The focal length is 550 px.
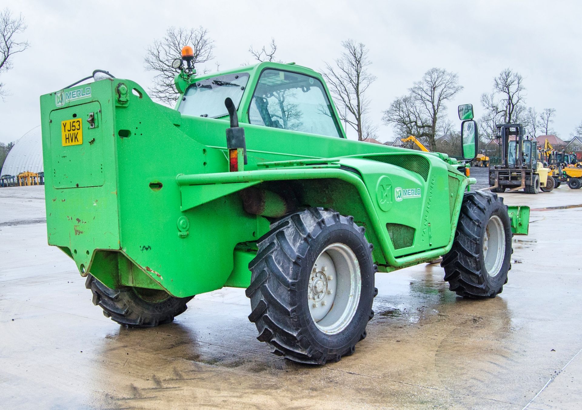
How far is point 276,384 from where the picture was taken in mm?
3365

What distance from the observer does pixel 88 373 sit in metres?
3.70

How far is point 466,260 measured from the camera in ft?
17.6

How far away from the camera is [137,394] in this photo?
10.8 feet

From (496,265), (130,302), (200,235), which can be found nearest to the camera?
(200,235)

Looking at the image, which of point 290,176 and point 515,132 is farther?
point 515,132

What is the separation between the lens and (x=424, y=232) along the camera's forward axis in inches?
183

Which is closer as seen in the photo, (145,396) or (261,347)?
(145,396)

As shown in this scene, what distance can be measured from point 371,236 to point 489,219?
5.80 ft

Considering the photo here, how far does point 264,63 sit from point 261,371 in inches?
99.7

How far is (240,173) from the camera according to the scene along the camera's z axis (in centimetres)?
349

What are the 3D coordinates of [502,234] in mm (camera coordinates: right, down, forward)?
(2268, 317, 5934)

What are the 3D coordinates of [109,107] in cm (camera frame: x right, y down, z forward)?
(-113, -61, 344)

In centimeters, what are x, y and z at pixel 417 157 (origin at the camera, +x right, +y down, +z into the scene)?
(111, -42, 485)

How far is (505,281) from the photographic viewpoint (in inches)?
231

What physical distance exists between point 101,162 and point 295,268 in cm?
140

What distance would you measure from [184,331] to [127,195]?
166 centimetres

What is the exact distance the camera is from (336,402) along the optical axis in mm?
3053

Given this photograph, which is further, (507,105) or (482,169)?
(507,105)

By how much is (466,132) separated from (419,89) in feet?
143

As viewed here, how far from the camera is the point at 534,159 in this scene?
28656 millimetres

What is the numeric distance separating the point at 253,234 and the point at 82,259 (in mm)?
1266

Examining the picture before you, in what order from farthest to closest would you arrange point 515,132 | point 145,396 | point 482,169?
point 482,169 > point 515,132 > point 145,396
